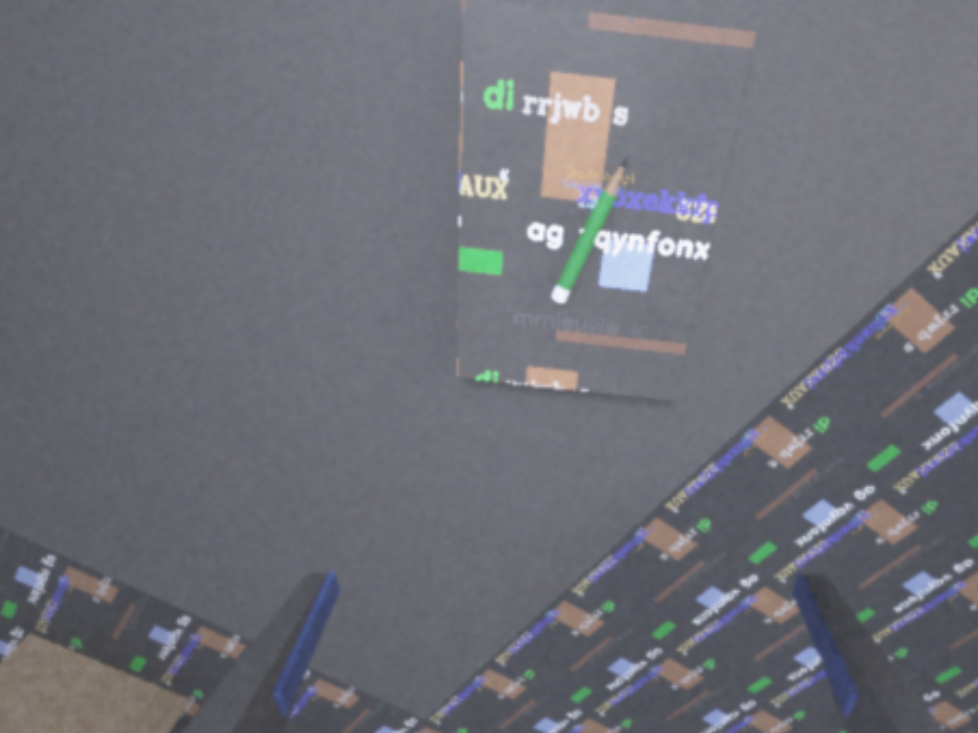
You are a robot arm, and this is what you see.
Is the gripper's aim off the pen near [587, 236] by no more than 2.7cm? Yes.
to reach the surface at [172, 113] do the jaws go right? No.
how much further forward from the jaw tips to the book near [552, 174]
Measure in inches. Looks like 10.9in.
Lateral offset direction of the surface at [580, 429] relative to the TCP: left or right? Easy: right.
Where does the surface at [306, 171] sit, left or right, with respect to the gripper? Going by the photo, left.
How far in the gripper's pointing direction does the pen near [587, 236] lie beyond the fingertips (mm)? About 267mm along the axis.
